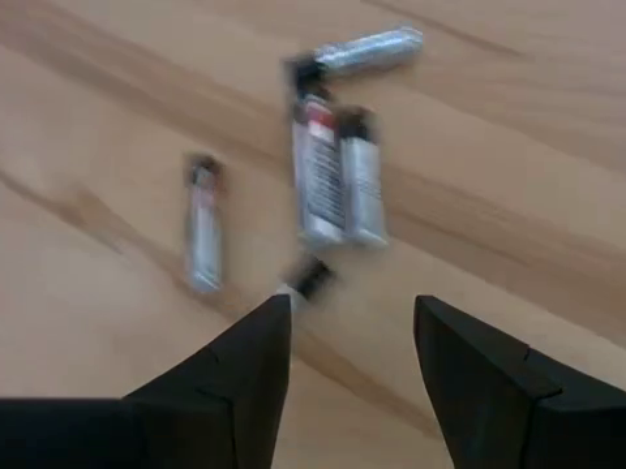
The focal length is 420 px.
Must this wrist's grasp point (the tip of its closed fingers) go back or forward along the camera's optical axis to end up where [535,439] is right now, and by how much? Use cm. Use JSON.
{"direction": "back", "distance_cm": 5.1}

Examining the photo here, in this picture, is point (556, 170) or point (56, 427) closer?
point (56, 427)

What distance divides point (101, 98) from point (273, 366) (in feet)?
0.448

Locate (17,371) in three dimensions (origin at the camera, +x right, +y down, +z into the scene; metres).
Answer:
(-0.102, 0.048, 0.147)

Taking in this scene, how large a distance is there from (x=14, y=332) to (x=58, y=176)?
5.9 centimetres

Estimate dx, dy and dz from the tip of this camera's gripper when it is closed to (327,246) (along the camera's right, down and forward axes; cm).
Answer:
(-0.8, -1.6, 2.7)

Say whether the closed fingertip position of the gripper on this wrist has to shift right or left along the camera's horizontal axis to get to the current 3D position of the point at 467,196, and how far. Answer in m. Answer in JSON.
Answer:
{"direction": "right", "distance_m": 0.036}

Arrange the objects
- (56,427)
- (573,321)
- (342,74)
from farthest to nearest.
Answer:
(342,74) → (573,321) → (56,427)

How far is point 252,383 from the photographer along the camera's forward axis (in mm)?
66

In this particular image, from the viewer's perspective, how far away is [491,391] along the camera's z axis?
0.070 m

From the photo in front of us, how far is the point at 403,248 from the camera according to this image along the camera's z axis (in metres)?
0.131

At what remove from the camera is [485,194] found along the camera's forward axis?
13.0 centimetres

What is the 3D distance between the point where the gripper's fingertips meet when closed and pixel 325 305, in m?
0.025

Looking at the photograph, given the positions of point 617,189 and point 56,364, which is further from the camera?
point 56,364

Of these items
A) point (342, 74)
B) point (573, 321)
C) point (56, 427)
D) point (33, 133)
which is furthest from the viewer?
point (33, 133)

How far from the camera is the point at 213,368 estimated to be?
0.216ft

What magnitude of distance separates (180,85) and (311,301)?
0.095 m

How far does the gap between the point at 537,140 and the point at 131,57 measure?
0.151 m

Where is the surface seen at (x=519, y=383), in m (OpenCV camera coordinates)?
(0.031, 0.022, 0.062)

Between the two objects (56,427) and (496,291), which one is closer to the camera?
(56,427)

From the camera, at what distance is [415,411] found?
0.397 ft

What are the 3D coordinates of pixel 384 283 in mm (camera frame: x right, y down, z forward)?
(22, 15, 130)

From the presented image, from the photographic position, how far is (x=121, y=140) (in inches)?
6.25

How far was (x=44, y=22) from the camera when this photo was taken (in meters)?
0.178

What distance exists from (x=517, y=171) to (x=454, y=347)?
0.072 m

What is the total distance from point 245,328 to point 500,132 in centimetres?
10.3

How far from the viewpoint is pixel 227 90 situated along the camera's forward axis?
155 mm
